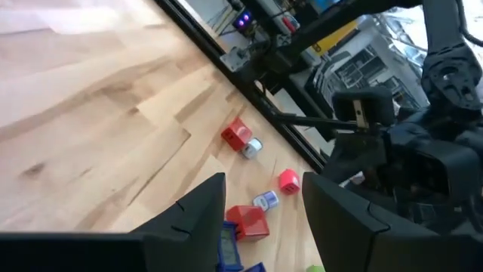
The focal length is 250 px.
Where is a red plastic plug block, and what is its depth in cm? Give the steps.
Location: (289, 180)
Endpoints: (289, 169), (289, 193)
Size in pixels = 193 - 169 = 24 px
Real size ≈ 5.1 cm
Distance = focal length * real size / size in pixels = 250 * 5.1 / 24 = 53.1 cm
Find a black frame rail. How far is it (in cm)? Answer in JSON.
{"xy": [264, 103], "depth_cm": 66.7}
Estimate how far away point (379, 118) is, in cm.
24.2
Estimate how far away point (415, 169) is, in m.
0.256
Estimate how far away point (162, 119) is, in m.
0.377
